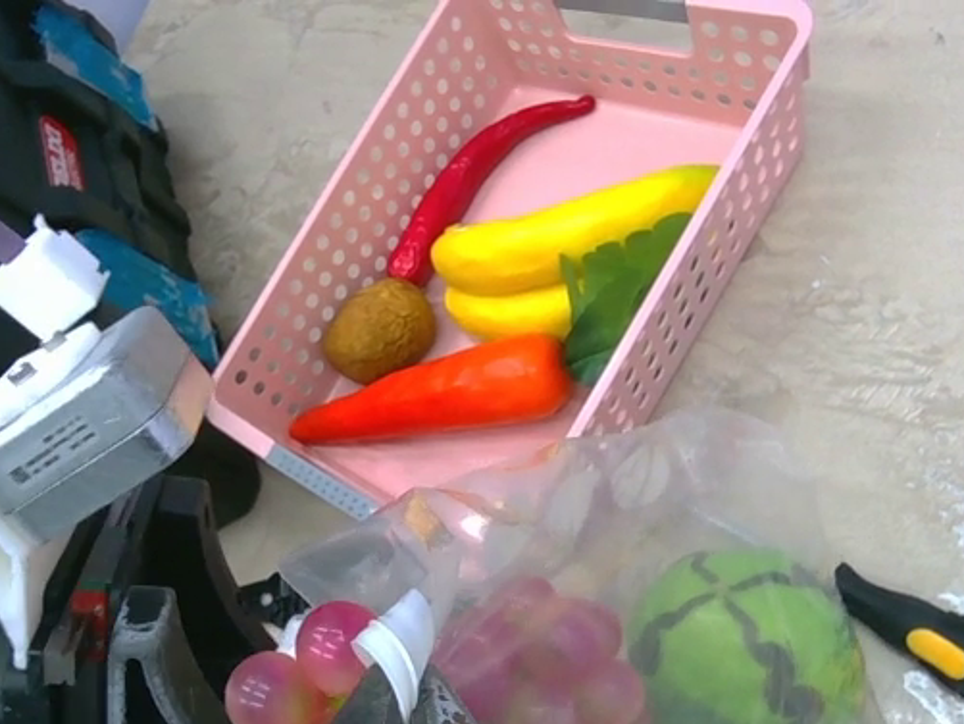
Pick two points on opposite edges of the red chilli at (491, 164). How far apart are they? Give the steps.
Actual span ≈ 14.1 cm
Endpoints: (389, 271), (552, 102)
Span in pixels = √((552 − 389)² + (271 − 102)²) = 235 px
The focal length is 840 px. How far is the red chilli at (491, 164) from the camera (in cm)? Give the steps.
Distance from the camera = focal length × actual span ÷ span in pixels = 840 × 14.1 ÷ 235 = 50.4 cm
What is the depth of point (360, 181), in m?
0.477
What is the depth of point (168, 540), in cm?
22.5
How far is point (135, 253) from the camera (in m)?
0.479
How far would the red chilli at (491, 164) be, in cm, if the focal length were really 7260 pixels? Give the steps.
Distance from the camera = focal length × actual span ÷ span in pixels = 7260 × 14.1 ÷ 235 = 435.6 cm
